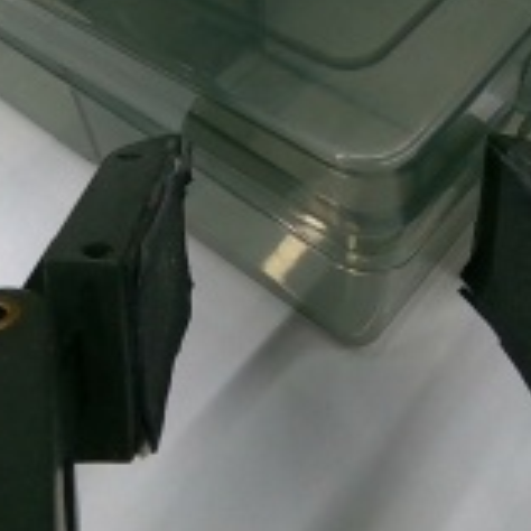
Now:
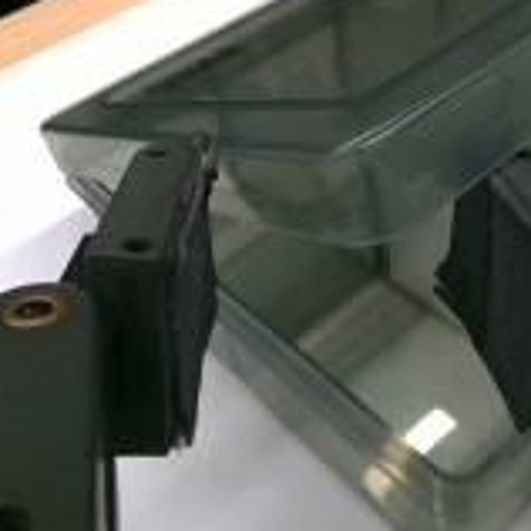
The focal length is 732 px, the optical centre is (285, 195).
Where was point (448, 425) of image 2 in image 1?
hidden
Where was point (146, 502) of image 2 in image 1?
hidden
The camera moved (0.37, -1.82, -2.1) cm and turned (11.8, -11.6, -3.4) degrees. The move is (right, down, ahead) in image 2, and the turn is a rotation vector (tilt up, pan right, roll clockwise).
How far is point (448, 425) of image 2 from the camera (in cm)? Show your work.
In image 1: hidden, so can't triangulate
Estimated depth ≈ 15.6 cm
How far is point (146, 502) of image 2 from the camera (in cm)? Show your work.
In image 1: hidden, so can't triangulate
Estimated depth ≈ 15.5 cm
